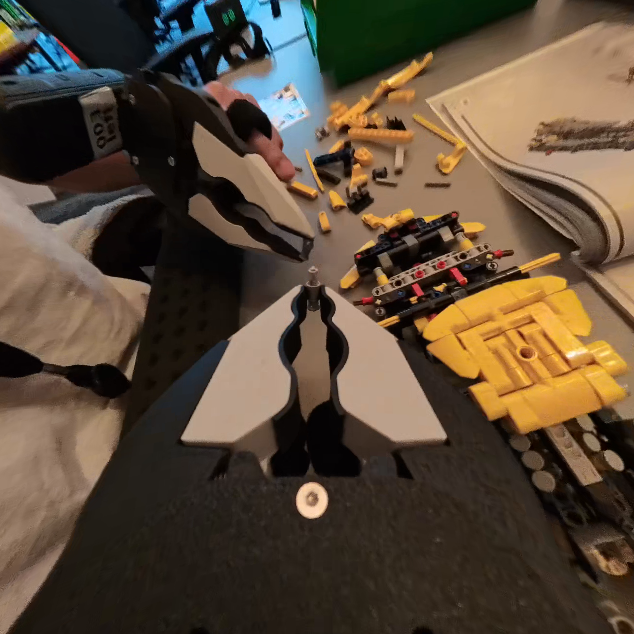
The surface at (613, 438) closer than 200 millimetres to the lens? Write 1 for yes and 0 for no.
Answer:
1
Camera distance of the surface at (231, 356)?
Answer:
88 millimetres
Measure how far the surface at (287, 207) and the surface at (613, 438) are from each other.
Answer:
211 millimetres
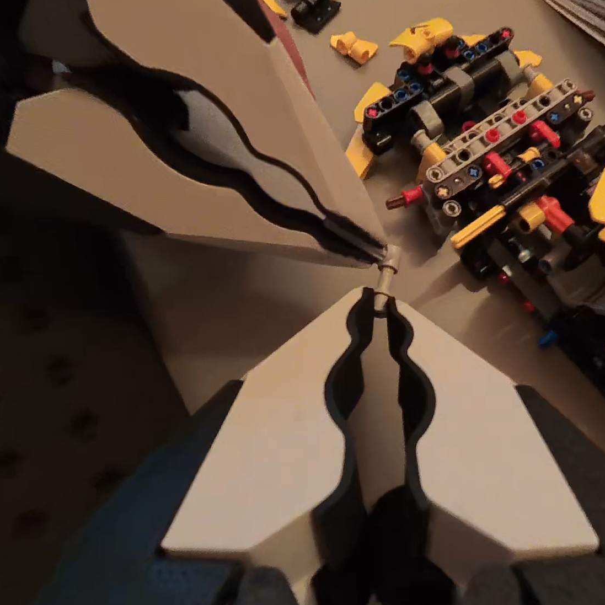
The surface at (141, 374) closer than 400 millimetres to the lens? Write 1 for yes and 0 for no.
Answer:
1
Camera distance of the surface at (112, 42)?
Answer:
121 millimetres
Measure how far the surface at (141, 374) and the surface at (112, 42) are from each other.
Answer:
101 millimetres
